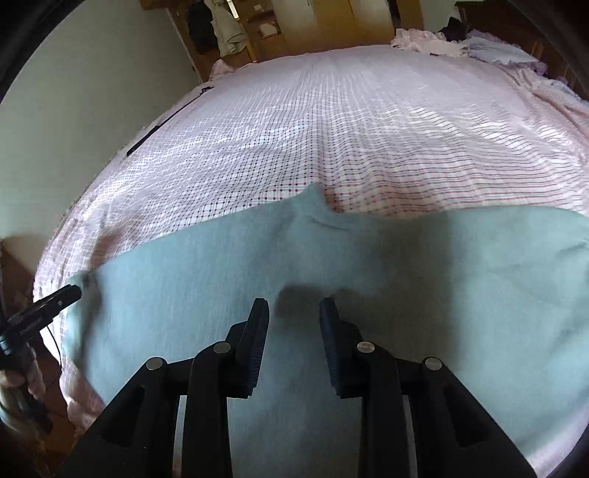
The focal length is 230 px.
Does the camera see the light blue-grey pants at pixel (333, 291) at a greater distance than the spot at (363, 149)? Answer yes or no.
No
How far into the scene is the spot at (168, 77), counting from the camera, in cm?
The camera is 190.4 cm from the spot at (168, 77).
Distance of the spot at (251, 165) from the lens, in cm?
It's roughly 23.7 cm from the lens.
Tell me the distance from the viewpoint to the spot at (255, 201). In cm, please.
It's about 19.3 cm away.
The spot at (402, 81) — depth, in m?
Roughly 0.309 m from the viewpoint.
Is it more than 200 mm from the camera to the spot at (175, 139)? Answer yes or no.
Yes
